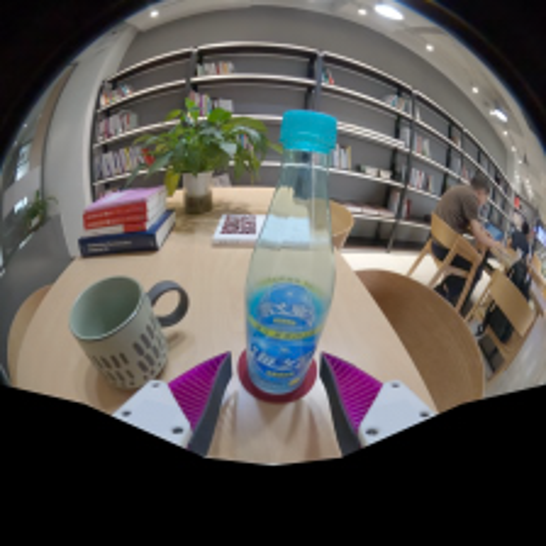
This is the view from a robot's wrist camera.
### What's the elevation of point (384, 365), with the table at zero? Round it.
0 inches

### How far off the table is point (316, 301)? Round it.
5 inches

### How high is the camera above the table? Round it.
8 inches

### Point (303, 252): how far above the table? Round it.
6 inches

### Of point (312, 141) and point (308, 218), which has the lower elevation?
point (308, 218)

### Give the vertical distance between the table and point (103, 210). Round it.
4 inches

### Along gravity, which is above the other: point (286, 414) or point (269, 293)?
point (269, 293)

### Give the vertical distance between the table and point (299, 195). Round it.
7 inches

